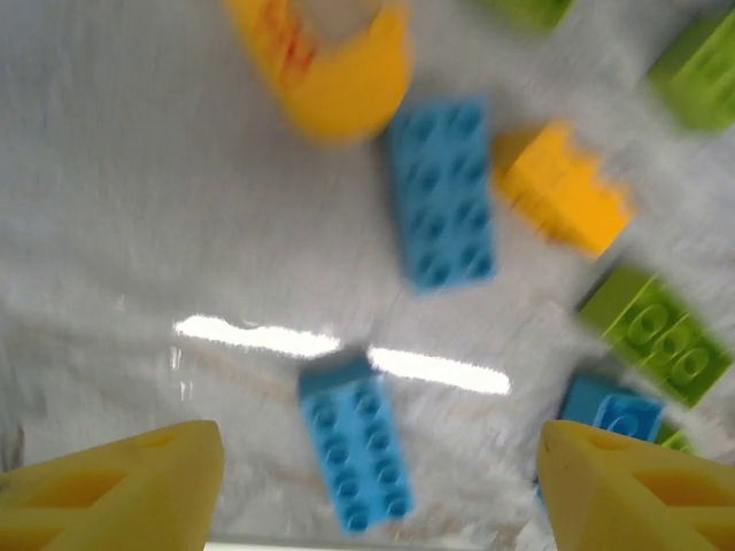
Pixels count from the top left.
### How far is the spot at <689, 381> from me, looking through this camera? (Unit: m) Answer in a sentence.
The spot at <689, 381> appears at a camera distance of 0.194 m.

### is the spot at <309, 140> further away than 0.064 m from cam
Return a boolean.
True

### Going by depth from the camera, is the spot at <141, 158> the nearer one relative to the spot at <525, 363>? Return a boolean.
True

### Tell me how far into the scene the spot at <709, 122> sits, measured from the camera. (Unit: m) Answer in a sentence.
From the viewpoint of this photo, the spot at <709, 122> is 0.170 m away.

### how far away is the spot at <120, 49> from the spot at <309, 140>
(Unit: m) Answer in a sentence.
The spot at <309, 140> and the spot at <120, 49> sit about 0.064 m from each other.

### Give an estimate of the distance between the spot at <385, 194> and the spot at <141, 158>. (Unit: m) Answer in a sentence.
The segment joining the spot at <385, 194> and the spot at <141, 158> has a length of 0.084 m.

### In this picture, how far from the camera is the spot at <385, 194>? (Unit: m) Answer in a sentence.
In camera coordinates, the spot at <385, 194> has a depth of 0.168 m.

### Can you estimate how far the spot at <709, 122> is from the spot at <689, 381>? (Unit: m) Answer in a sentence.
From the spot at <689, 381> to the spot at <709, 122> it is 0.108 m.

